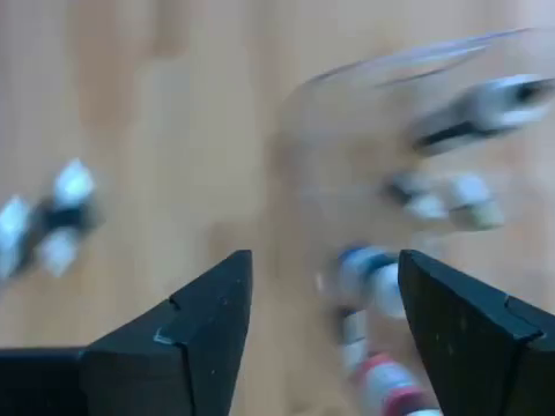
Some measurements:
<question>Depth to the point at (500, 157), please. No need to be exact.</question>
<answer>roughly 0.32 meters</answer>
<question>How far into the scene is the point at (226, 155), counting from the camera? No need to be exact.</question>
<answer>roughly 0.29 meters</answer>
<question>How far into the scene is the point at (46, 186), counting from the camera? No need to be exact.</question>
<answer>roughly 0.28 meters</answer>
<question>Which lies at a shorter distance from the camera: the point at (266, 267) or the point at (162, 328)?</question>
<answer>the point at (162, 328)</answer>
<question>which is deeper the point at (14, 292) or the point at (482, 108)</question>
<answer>the point at (14, 292)</answer>
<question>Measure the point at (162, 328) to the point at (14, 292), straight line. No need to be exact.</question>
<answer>roughly 0.28 meters</answer>
